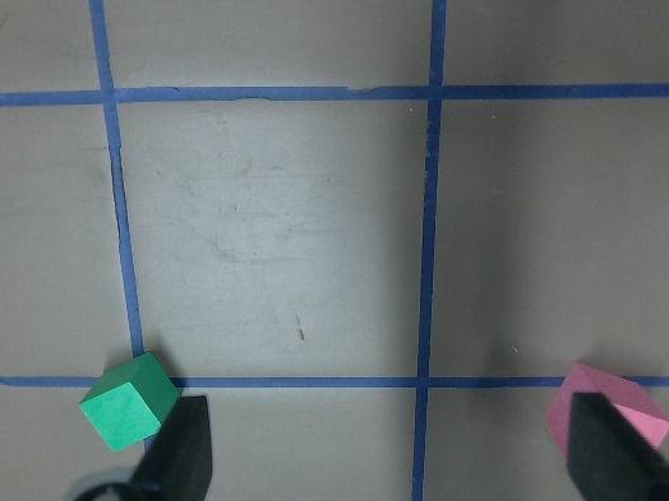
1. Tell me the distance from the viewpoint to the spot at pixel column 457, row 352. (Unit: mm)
Roughly 497mm from the viewpoint.
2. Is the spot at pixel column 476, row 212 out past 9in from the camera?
Yes
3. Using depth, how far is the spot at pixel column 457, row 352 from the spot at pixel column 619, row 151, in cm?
Around 20.2cm, point to point.
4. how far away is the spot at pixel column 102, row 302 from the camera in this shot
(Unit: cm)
Depth: 49.1cm.
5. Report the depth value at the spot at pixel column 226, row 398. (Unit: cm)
51.5cm.
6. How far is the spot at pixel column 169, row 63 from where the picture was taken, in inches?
Approximately 17.1in.
